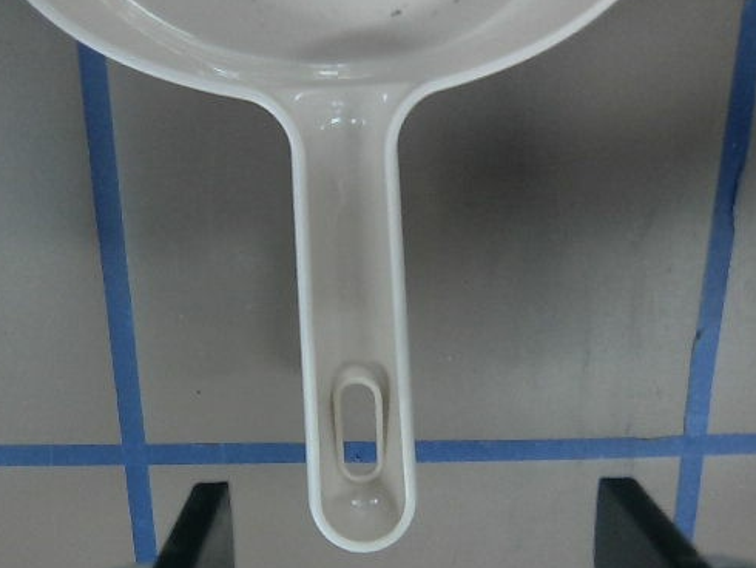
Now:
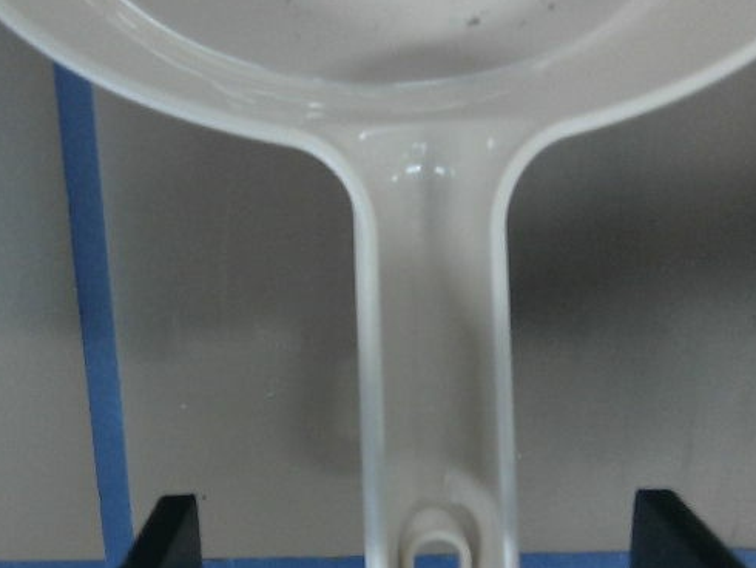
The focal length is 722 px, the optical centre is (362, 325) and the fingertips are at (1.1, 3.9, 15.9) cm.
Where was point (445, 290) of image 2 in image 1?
[359, 208]
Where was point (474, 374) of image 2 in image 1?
[381, 262]
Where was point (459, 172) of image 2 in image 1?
[367, 121]
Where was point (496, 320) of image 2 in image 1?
[394, 221]
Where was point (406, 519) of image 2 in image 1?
[336, 372]
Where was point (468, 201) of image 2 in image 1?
[372, 142]
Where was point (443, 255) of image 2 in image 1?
[357, 183]
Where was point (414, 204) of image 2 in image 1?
[336, 146]
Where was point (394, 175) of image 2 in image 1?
[321, 125]
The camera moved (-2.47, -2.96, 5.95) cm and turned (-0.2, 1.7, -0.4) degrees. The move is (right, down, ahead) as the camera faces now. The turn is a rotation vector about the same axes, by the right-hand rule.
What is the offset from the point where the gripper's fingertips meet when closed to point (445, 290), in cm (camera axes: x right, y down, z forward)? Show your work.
In image 1: (359, 208)
Lens distortion: small
Corrected for the turn = (359, 208) rotated by (0.2, -1.7, 0.4) degrees = (338, 205)
Disparity in x = 338 − 445 = -107 px
Pixels from centre = 338 − 362 = -24 px
Depth = (focal length × move right − pixels from centre × move ahead) / disparity = (722 × (-2.47) − (-24) × 5.95) / (-107) = (-1783.34 − (-142.8)) / (-107) = -1640.54 / (-107) = 15.3 cm
Right of the camera = (x − centre x) × depth / focal length = (445 − 362) × 15.3 / 722 = 1.8 cm
Down from the camera = (y − centre y) × depth / focal length = (290 − 325) × 15.3 / 722 = -0.7 cm
From the fingertips = (right, down, depth) − fingertips = (1.8, -0.7, 15.3) − (1.1, 3.9, 15.9) = (0.7, -4.6, -0.6) cm
Would the fingertips close on that exact spot? no
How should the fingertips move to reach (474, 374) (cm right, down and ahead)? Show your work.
In image 1: (381, 262)
Lens distortion: small
Corrected for the turn = (381, 262) rotated by (0.2, -1.7, 0.4) degrees = (360, 260)
Disparity in x = 360 − 474 = -114 px
Pixels from centre = 360 − 362 = -2 px
Depth = (focal length × move right − pixels from centre × move ahead) / disparity = (722 × (-2.47) − (-2) × 5.95) / (-114) = (-1783.34 − (-11.9)) / (-114) = -1771.44 / (-114) = 15.5 cm
Right of the camera = (x − centre x) × depth / focal length = (474 − 362) × 15.5 / 722 = 2.4 cm
Down from the camera = (y − centre y) × depth / focal length = (374 − 325) × 15.5 / 722 = 1.1 cm
From the fingertips = (right, down, depth) − fingertips = (2.4, 1.1, 15.5) − (1.1, 3.9, 15.9) = (1.3, -2.8, -0.4) cm
Would the fingertips close on that exact spot? no
